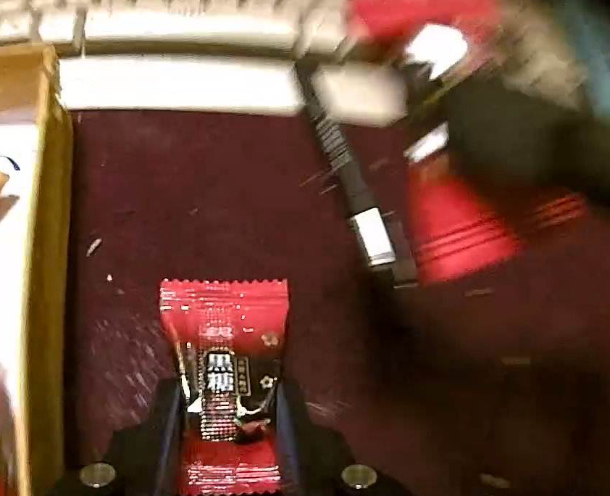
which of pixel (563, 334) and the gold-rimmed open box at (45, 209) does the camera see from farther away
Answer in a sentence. Between pixel (563, 334) and the gold-rimmed open box at (45, 209), the one lying at greater depth is pixel (563, 334).
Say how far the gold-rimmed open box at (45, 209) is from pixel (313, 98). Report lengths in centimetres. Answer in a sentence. The estimated distance from pixel (313, 98) to the gold-rimmed open box at (45, 209) is 12.7 centimetres.
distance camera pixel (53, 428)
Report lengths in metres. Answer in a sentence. The distance from the camera to pixel (53, 428) is 0.100 metres.
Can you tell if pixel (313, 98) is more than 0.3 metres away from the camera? No
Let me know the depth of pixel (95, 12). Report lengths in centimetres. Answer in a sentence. Seen from the camera, pixel (95, 12) lies at a depth of 17.5 centimetres.
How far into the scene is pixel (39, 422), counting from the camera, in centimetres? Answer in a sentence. Seen from the camera, pixel (39, 422) lies at a depth of 9.2 centimetres.
